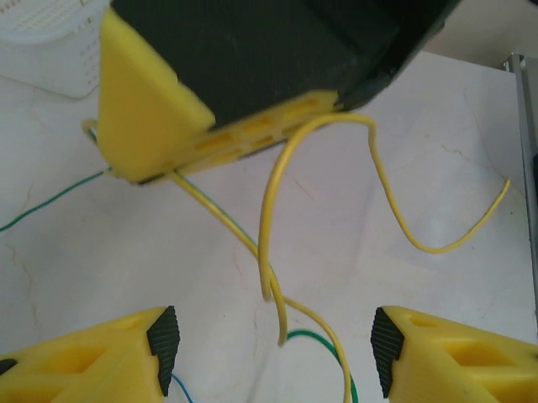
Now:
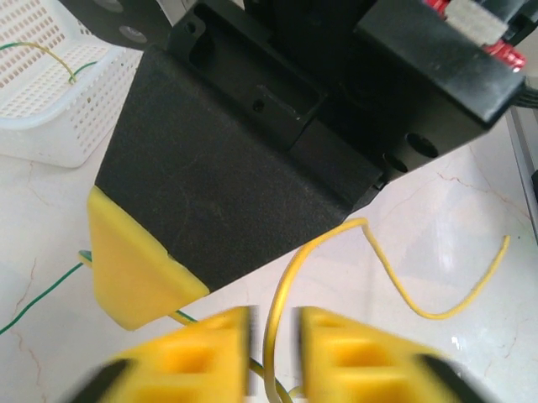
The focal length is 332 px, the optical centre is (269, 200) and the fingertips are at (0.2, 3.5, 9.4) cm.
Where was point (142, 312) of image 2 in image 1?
[146, 155]
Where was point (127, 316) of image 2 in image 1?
[130, 163]
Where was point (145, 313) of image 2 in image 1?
[148, 155]
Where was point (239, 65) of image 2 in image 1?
out of view
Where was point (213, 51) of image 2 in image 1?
out of view
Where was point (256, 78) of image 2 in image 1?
out of view
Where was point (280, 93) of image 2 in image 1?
out of view
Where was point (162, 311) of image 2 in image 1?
[166, 148]
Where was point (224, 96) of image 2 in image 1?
out of view
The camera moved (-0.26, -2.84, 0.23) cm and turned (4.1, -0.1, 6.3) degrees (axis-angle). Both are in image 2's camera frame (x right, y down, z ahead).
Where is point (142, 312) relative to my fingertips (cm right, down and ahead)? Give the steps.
In image 1: (146, 155)
Lens distortion: small
Without the rotation = (146, 155) rotated by (-4.1, 0.1, -6.3) degrees = (144, 193)
Parallax in y = 193 - 312 = -119 px
Pixels from centre = 193 - 200 = -7 px
Depth = (focal length · move down - pixels from centre · move ahead) / parallax = (332 · (-2.84) - (-7) · 0.23) / (-119) = (-942.88 - (-1.61)) / (-119) = -941.27 / (-119) = 7.9 cm
Right of the camera = (x - centre x) · depth / focal length = (142 - 269) · 7.9 / 332 = -3.0 cm
Down from the camera = (y - centre y) · depth / focal length = (312 - 200) · 7.9 / 332 = 2.7 cm
Offset = (right, down, depth) - fingertips = (-3.0, 2.7, 7.9) - (0.2, 3.5, 9.4) = (-3.2, -0.8, -1.5) cm
If I closed now, would that point be between the fingertips? maybe
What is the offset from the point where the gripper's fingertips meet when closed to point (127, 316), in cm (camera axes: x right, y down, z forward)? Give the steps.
In image 1: (130, 163)
Lens distortion: small
Without the rotation = (130, 163) rotated by (-4.1, 0.1, -6.3) degrees = (129, 202)
Parallax in y = 202 - 316 = -114 px
Pixels from centre = 202 - 200 = 2 px
Depth = (focal length · move down - pixels from centre · move ahead) / parallax = (332 · (-2.84) - 2 · 0.23) / (-114) = (-942.88 - 0.46) / (-114) = -943.34 / (-114) = 8.3 cm
Right of the camera = (x - centre x) · depth / focal length = (127 - 269) · 8.3 / 332 = -3.6 cm
Down from the camera = (y - centre y) · depth / focal length = (316 - 200) · 8.3 / 332 = 2.9 cm
Offset = (right, down, depth) - fingertips = (-3.6, 2.9, 8.3) - (0.2, 3.5, 9.4) = (-3.8, -0.6, -1.1) cm
If I closed now, would that point be between the fingertips? maybe
